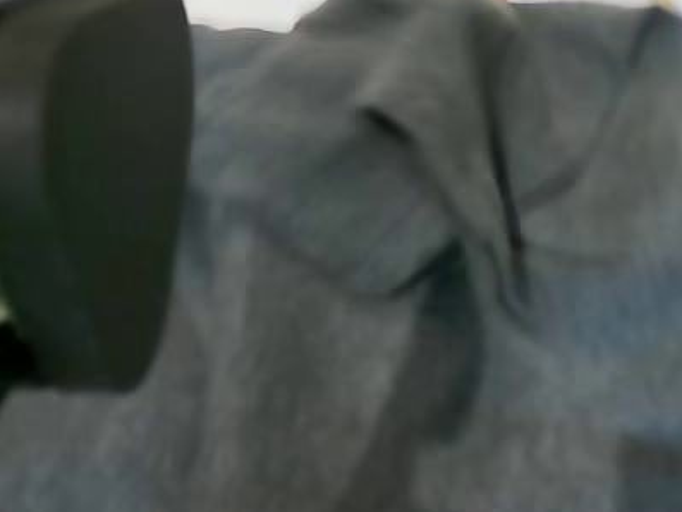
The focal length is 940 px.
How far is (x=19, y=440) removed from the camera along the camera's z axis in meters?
0.302

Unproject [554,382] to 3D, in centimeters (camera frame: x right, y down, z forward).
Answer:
(6.0, 3.5, 26.4)

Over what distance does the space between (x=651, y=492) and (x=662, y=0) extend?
14.5 centimetres

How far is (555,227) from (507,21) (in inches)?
2.59

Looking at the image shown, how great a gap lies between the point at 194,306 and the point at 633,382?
0.129m

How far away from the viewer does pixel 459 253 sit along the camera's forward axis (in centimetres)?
27.1

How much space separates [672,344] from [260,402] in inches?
4.66

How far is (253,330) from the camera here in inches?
11.19

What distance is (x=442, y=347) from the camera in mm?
274

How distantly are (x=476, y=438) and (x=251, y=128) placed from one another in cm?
11.1

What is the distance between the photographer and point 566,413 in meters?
0.263

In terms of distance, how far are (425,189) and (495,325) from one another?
0.043 metres

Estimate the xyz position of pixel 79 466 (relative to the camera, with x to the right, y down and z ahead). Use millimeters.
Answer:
(-75, 60, 299)

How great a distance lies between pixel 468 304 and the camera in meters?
0.272

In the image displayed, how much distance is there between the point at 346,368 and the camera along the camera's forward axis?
0.278 meters

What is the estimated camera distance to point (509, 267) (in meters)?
0.262

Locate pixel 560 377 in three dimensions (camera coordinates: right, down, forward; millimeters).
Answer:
(62, 34, 264)

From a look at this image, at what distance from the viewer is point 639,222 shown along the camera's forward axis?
0.841ft
